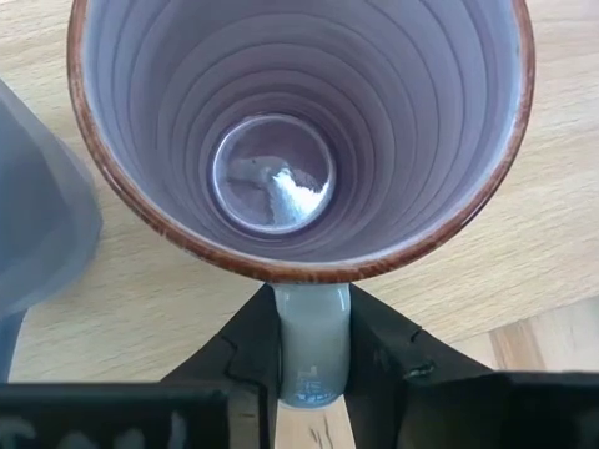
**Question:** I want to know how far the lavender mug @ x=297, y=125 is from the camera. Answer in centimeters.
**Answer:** 15.1cm.

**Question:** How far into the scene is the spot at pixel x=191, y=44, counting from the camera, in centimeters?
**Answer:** About 10.2cm from the camera.

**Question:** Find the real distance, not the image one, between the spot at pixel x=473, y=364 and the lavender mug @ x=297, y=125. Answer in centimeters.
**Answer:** I'd say 10.8cm.

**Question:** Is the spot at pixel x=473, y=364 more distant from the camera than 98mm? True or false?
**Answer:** False.

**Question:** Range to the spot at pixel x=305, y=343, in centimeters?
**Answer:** It's roughly 8.2cm from the lens.

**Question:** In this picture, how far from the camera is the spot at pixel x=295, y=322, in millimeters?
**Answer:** Roughly 83mm from the viewpoint.

